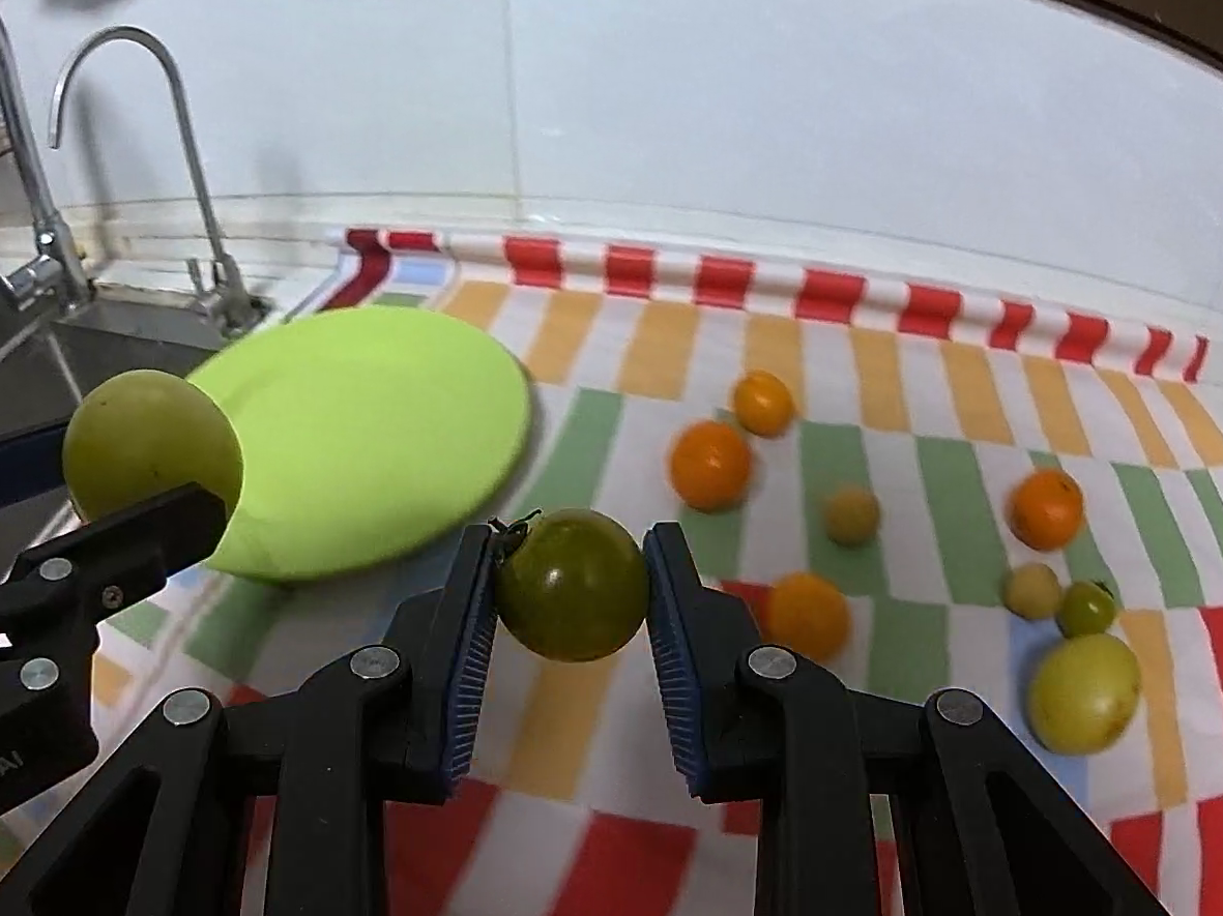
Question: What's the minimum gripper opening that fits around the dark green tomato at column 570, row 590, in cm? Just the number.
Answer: 2.6

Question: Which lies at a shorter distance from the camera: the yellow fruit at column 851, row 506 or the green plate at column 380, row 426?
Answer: yellow fruit

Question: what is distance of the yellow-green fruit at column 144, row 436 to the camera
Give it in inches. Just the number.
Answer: 4.9

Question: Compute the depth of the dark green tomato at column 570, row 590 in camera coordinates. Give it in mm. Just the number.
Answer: 103

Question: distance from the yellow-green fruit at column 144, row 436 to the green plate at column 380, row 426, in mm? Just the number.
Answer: 209

